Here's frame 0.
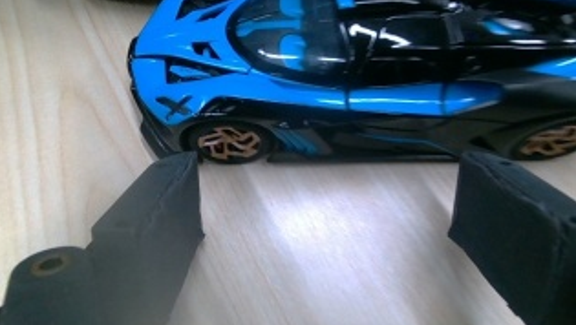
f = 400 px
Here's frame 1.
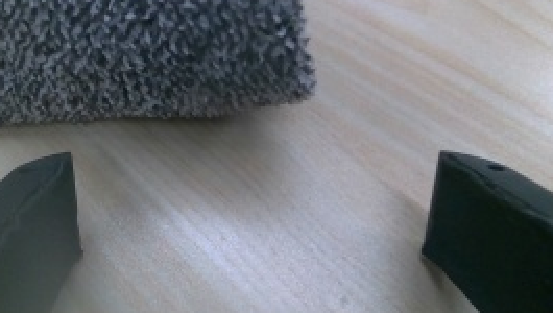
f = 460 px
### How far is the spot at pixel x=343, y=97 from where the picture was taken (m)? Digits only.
0.125

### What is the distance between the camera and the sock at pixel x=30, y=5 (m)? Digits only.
0.079

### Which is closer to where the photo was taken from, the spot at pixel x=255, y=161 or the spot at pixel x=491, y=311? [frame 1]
spot at pixel x=491, y=311

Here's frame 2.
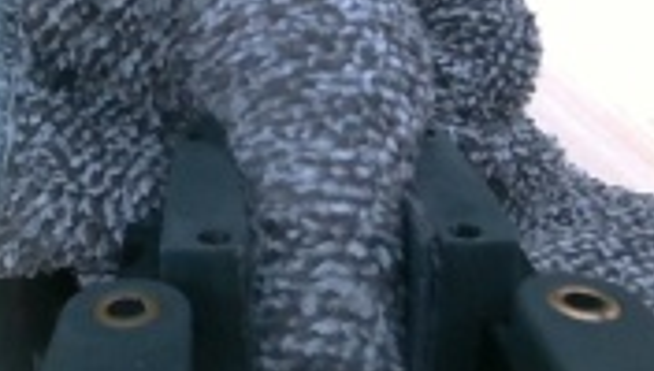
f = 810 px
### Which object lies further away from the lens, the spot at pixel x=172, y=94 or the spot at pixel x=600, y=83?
spot at pixel x=600, y=83

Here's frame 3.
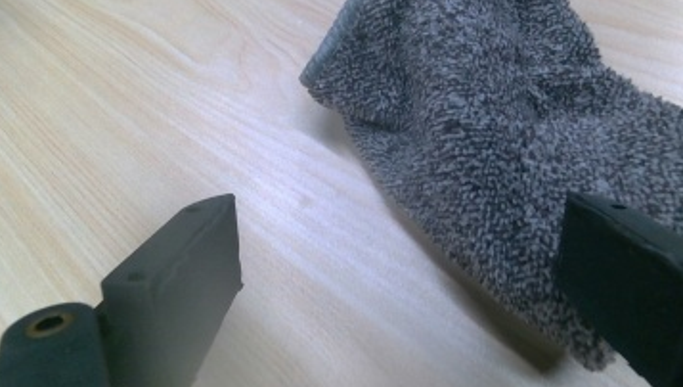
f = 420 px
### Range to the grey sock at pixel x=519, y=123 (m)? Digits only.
0.124

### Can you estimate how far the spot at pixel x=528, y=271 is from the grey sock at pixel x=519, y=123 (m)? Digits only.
0.051

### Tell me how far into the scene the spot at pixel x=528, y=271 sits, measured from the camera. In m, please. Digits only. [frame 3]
0.094

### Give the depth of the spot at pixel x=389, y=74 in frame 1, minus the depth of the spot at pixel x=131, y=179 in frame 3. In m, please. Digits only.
-0.047

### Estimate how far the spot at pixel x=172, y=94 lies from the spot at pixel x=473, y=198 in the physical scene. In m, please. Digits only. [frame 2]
0.036

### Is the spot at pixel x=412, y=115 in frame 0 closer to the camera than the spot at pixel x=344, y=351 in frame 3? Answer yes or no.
yes

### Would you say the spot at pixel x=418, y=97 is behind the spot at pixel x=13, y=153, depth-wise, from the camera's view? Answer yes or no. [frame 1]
yes

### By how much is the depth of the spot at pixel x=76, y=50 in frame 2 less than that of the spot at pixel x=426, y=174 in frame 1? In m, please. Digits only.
0.026

